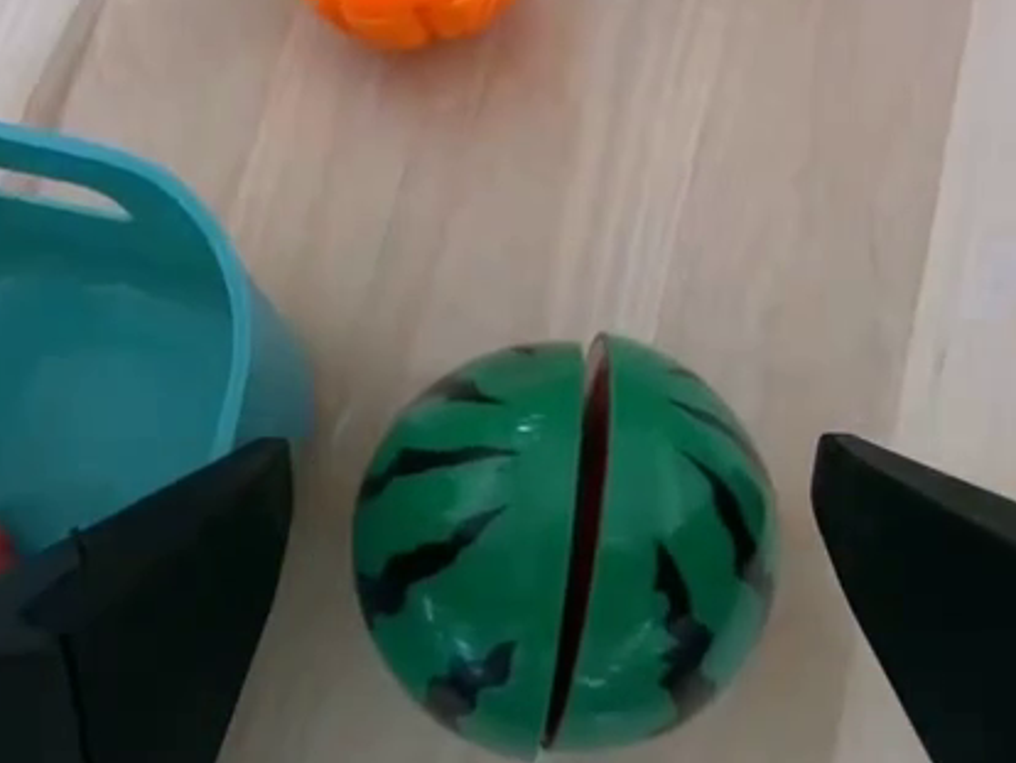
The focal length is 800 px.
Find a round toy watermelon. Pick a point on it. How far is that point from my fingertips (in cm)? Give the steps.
Where the fingertips would meet: pixel (552, 468), depth ≈ 10.9 cm
Round toy watermelon: pixel (565, 523), depth ≈ 9.5 cm
Forward = object depth − fingertip depth = 9.5 − 10.9 = -1.4 cm
Right of the fingertips ≈ 0.0 cm
Down from the fingertips ≈ 0.4 cm
Straight-line distance = √(forward² + right² + down²) = √((-1.4)² + 0.0² + 0.4²) = 1.5 cm
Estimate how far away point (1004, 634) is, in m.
0.072
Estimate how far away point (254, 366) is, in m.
0.106
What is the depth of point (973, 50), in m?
0.159
